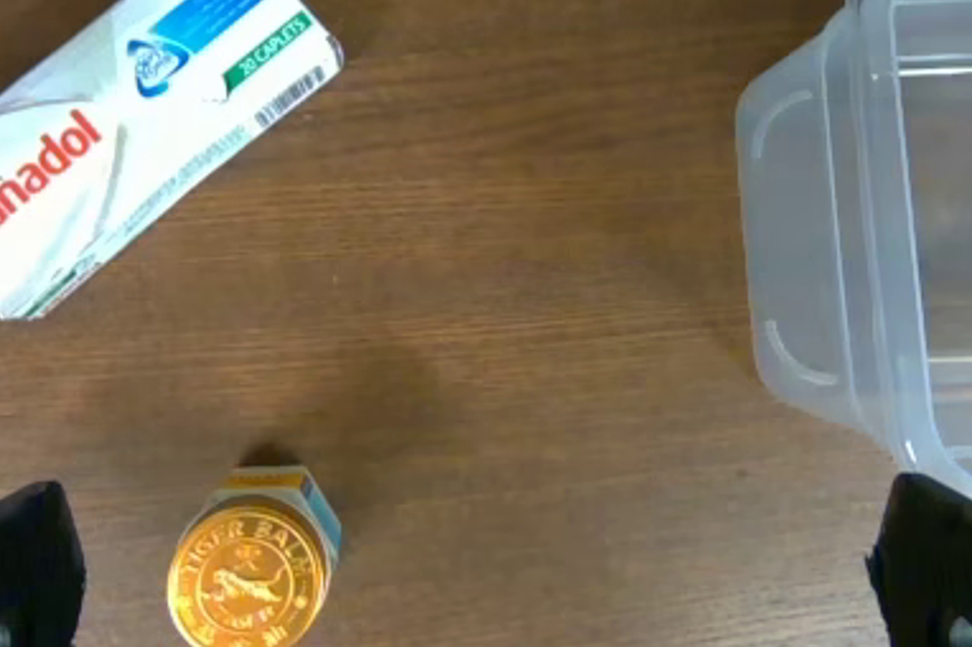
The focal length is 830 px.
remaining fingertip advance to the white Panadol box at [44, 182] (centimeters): 14
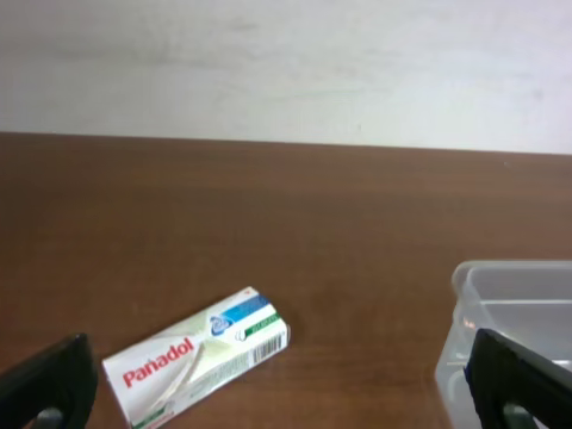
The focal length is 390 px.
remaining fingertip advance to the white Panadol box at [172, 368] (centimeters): 11
